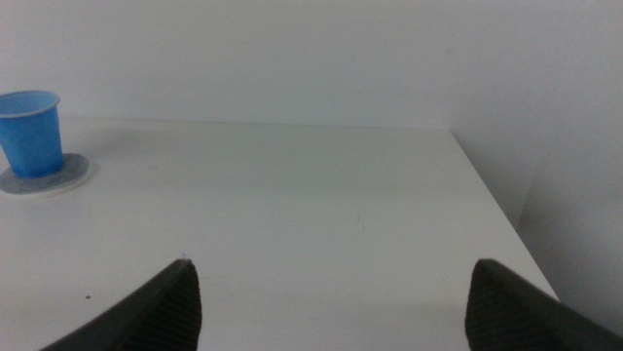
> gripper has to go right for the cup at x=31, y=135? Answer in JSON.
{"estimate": false}
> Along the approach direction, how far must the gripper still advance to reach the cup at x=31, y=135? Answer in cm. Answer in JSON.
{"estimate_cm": 33.2}
